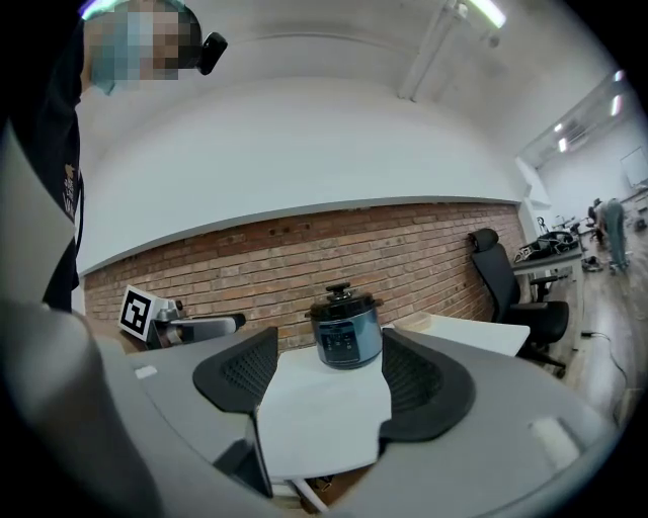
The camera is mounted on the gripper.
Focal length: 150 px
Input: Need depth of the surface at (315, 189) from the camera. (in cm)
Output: 73.6 cm
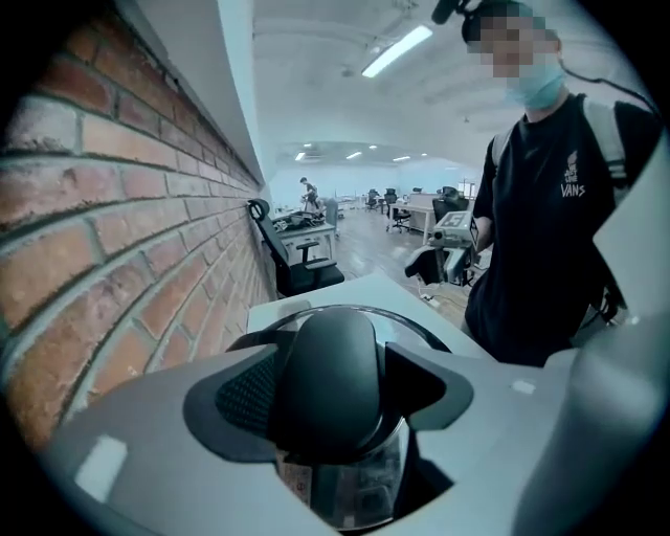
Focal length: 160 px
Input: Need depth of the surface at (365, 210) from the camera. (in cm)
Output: 523.6 cm
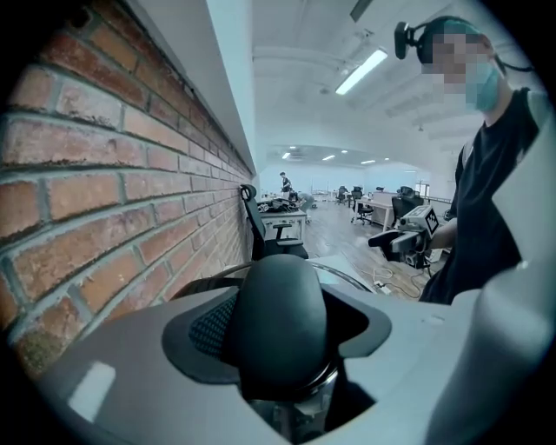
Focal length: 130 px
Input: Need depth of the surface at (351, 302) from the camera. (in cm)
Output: 7.0 cm
